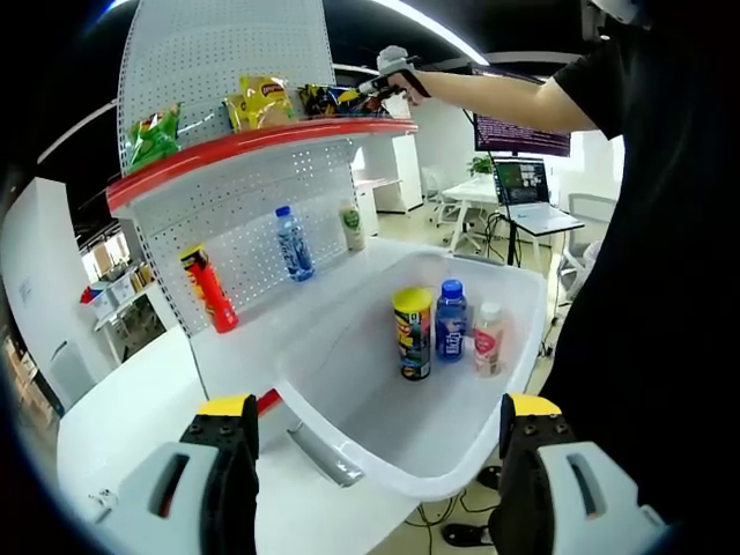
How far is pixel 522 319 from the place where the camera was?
1.346 ft

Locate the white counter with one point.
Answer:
(140, 404)

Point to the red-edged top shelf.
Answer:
(231, 150)

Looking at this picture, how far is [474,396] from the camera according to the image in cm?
43.8

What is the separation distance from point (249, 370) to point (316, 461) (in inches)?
9.38

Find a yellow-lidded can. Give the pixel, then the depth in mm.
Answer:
(413,333), 428 mm

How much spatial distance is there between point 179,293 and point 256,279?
0.230 metres

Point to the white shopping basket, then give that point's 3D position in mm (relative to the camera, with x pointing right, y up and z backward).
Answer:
[347,347], at (-55, -119, -424)

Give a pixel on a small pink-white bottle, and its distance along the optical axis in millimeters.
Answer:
[488,339], 419 millimeters

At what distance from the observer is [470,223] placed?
2656 mm

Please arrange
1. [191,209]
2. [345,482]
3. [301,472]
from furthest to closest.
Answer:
[191,209] > [301,472] > [345,482]

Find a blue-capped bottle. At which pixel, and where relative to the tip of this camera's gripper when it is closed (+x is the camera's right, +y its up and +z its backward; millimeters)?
[451, 322], offset (145, -29, -329)

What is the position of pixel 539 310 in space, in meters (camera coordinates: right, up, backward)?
(0.238, -0.043, -0.301)

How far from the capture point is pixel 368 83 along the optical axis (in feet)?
1.378

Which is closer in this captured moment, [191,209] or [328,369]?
[328,369]

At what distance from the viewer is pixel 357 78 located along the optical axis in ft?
10.251

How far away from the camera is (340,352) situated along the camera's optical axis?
412 millimetres

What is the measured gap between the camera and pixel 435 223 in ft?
12.361

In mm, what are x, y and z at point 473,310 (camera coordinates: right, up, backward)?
(205, -63, -493)

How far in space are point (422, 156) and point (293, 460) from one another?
17.571 ft

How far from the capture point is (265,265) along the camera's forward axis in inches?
25.35

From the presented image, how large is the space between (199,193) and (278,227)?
0.784ft
